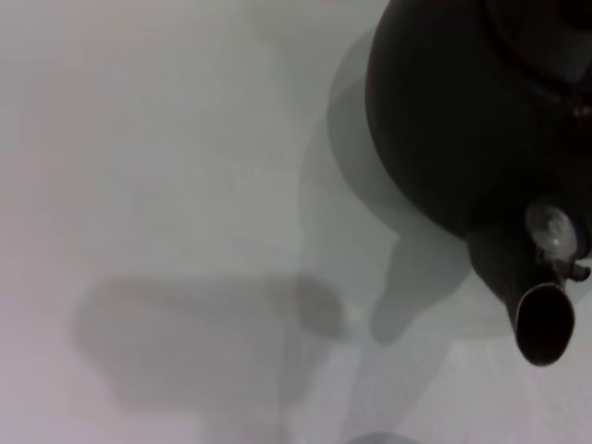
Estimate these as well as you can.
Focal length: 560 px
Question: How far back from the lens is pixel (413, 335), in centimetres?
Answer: 21.0 centimetres

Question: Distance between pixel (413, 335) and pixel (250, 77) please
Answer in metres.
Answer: 0.133 metres

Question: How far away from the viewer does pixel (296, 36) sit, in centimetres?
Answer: 26.3 centimetres

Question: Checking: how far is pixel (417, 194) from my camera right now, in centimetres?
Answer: 19.8 centimetres

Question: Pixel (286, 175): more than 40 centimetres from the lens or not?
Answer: no

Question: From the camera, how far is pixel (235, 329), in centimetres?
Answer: 21.4 centimetres

